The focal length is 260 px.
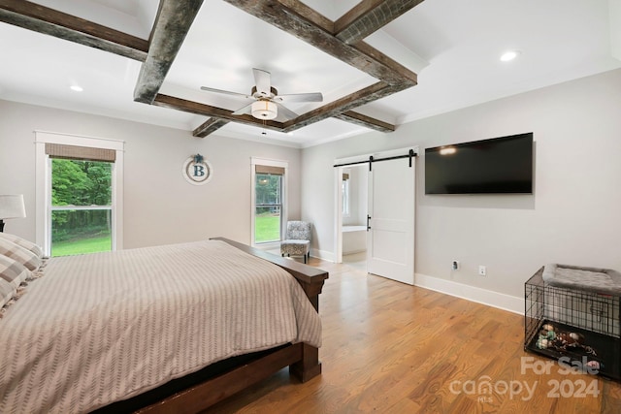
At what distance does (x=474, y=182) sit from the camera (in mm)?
3182

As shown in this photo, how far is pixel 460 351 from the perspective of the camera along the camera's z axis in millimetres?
2188

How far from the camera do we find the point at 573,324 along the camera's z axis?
2.49 metres

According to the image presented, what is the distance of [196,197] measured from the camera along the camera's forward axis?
14.7 ft

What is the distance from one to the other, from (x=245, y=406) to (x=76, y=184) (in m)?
3.82

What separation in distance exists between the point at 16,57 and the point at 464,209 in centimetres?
497

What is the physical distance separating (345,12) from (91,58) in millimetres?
2351

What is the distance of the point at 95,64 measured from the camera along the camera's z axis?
2.49 meters

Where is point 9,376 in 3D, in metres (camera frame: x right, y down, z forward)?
(-1.11, 0.63, 0.96)

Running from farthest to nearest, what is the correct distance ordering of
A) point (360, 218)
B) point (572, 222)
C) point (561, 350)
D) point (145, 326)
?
point (360, 218)
point (572, 222)
point (561, 350)
point (145, 326)

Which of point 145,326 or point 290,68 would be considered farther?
point 290,68

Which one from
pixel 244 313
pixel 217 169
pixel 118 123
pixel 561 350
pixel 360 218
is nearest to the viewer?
pixel 244 313

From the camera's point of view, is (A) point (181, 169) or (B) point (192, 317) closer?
(B) point (192, 317)

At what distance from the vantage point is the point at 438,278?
3623 mm

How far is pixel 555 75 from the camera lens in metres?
2.61

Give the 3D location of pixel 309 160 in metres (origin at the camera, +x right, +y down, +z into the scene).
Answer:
(-0.03, -1.04, 5.77)

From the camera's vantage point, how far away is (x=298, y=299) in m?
1.79

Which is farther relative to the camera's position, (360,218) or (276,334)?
(360,218)

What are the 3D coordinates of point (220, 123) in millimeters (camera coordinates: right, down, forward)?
(-1276, -1186, 3688)

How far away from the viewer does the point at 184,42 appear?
2.13 m

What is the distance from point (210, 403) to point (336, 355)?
40.5 inches

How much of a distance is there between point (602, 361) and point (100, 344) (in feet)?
10.8

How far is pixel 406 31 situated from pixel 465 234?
8.26ft
